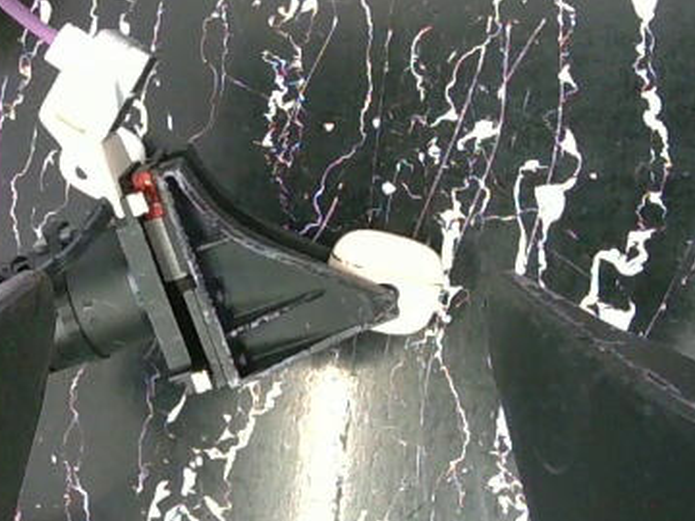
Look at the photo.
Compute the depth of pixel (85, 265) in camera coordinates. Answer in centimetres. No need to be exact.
It's 32 centimetres away.

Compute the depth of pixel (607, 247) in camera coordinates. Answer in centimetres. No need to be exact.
It's 36 centimetres away.

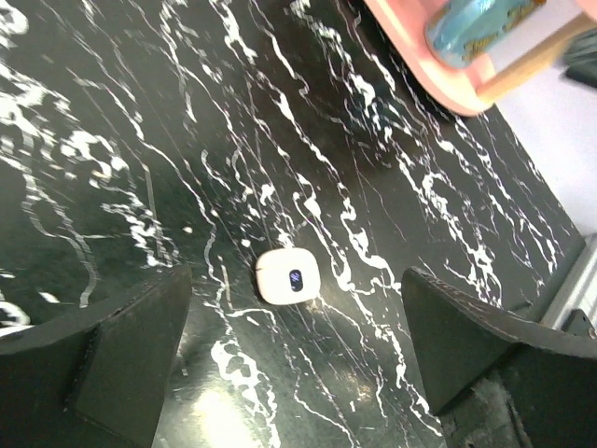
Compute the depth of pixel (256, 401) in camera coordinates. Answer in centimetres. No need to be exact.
It's 27 centimetres away.

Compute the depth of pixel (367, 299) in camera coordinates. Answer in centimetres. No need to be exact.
It's 35 centimetres away.

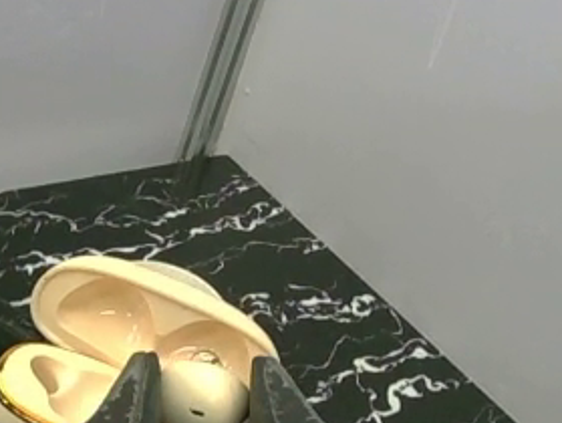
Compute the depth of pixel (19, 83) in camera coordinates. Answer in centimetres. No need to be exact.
It's 76 centimetres away.

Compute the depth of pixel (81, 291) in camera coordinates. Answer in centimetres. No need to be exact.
It's 16 centimetres away.

